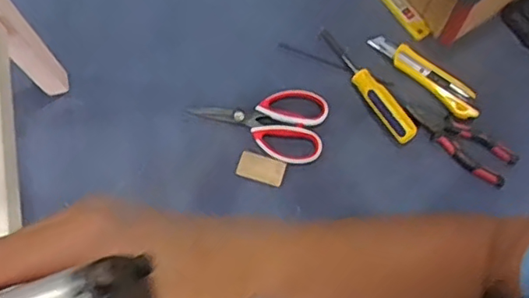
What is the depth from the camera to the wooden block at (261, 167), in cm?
73.4
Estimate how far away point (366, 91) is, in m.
0.738
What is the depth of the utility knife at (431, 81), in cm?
75.4
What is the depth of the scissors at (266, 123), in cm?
75.1
